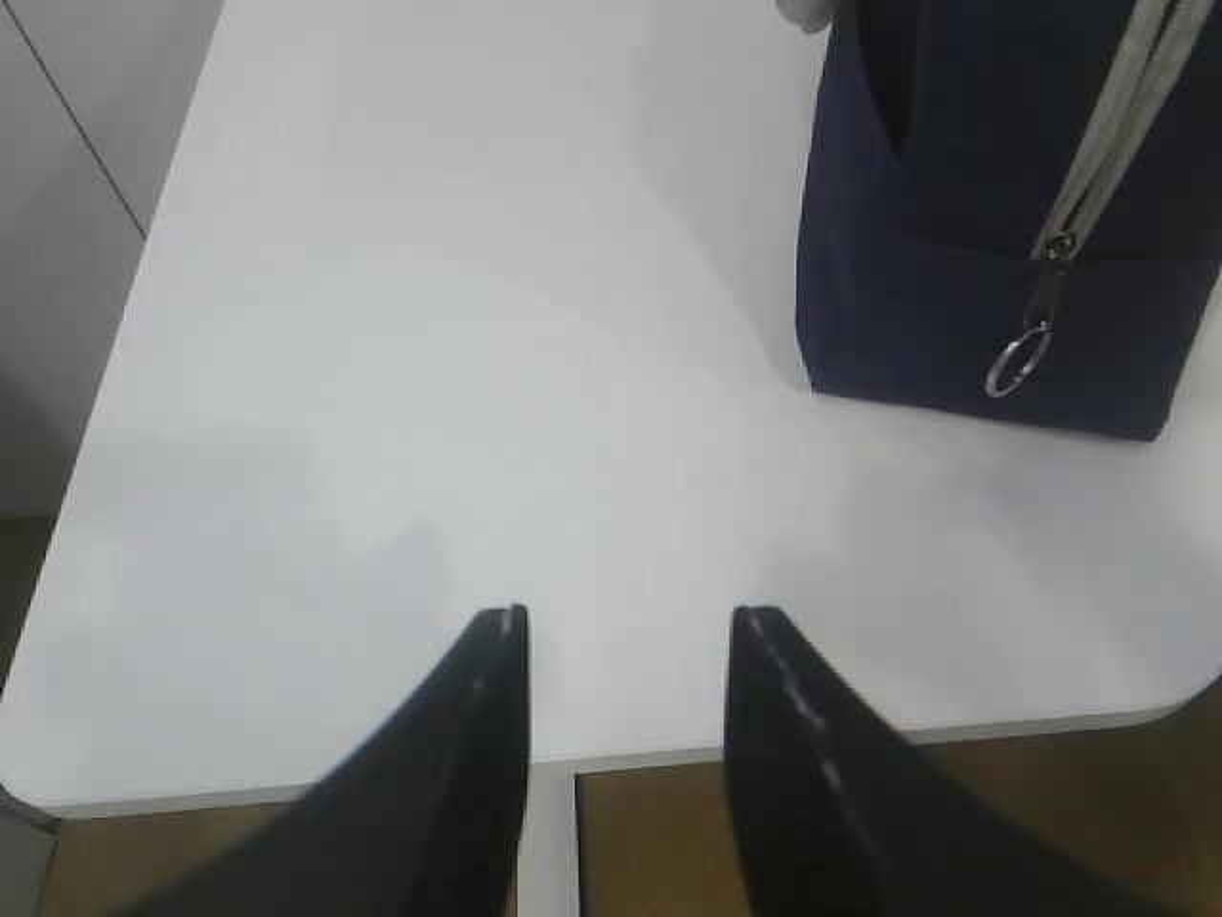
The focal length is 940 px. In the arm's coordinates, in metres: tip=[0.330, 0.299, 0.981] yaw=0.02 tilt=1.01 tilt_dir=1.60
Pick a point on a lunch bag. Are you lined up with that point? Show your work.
Lunch bag: at (995, 211)
Spot straight below the gripper: below the image
Offset right in the image ≈ 0.125 m
Offset up in the image ≈ 0.205 m
Image right, in the arm's axes = (cos(yaw), sin(yaw)) = (cos(0.02), sin(0.02)) = (1.000, 0.020)
Image up, in the arm's axes = (-sin(yaw), cos(yaw)) = (-0.020, 1.000)
Move = offset right · image right + offset up · image up = 0.125 · (1.000, 0.020) + 0.205 · (-0.020, 1.000) = (0.121, 0.207) m
Goal = tip + move = (0.330, 0.299) + (0.121, 0.207) = (0.451, 0.506) m
Distance to move = √(0.121² + 0.207²) = 0.240 m
Lined up (within 0.02 m)? 0.240 ≥ 0.02, so no
